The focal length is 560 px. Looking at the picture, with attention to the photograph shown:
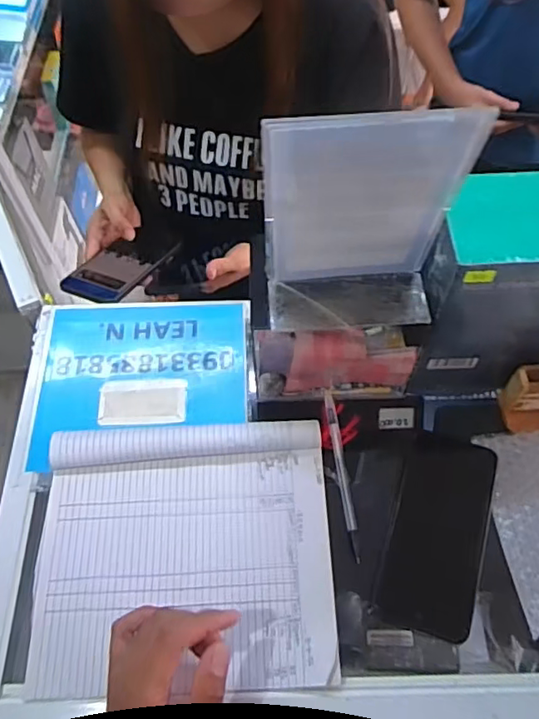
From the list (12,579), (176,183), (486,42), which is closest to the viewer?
(12,579)

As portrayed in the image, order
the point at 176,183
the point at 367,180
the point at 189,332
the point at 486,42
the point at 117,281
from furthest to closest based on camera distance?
the point at 486,42 > the point at 176,183 > the point at 117,281 > the point at 189,332 > the point at 367,180

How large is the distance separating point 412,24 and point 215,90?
2.009ft

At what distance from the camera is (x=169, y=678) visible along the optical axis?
1.202 ft

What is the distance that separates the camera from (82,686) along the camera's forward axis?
1.452 ft

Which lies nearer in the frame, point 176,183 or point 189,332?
point 189,332

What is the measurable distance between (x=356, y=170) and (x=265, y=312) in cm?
14.6

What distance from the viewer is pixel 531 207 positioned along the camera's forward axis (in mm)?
463

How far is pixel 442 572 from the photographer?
461 millimetres

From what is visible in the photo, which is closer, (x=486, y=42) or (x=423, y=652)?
(x=423, y=652)

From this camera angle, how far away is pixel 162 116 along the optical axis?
0.693 m

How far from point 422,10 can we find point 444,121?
94.6cm

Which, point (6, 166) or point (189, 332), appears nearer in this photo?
point (189, 332)

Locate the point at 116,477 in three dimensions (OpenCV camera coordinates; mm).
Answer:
(-141, 108, 515)

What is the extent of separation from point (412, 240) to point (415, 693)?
34.7 cm

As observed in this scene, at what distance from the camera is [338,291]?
462 mm

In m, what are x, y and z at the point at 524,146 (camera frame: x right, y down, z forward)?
(0.508, -0.423, 1.119)

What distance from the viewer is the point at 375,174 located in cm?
34.9

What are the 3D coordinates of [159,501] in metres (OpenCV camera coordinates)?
(-0.100, 0.128, 0.507)

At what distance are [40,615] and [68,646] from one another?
0.033 m

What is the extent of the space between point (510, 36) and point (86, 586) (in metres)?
1.052

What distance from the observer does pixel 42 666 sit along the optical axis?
439mm

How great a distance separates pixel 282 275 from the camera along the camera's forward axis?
458mm
